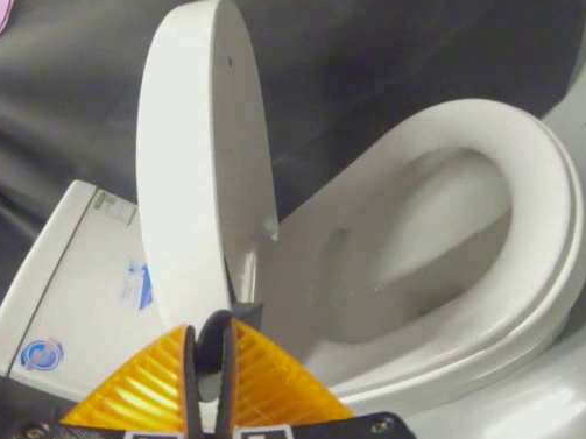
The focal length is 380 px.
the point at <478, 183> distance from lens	40.6 centimetres
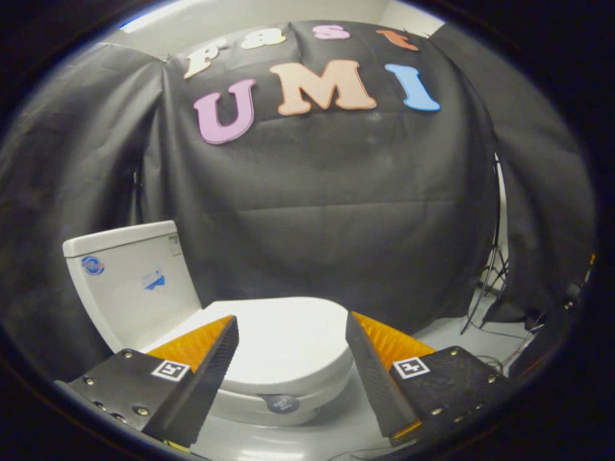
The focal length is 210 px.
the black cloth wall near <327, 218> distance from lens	70.5 centimetres
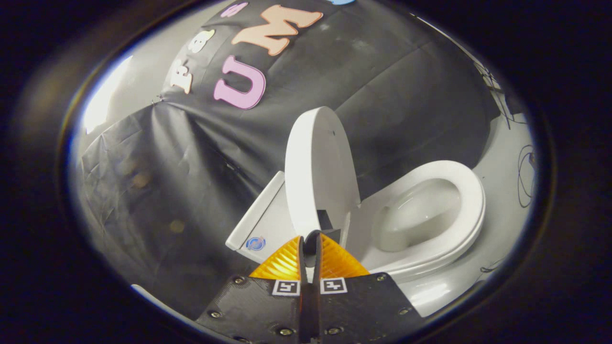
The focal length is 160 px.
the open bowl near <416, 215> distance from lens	40.0 centimetres
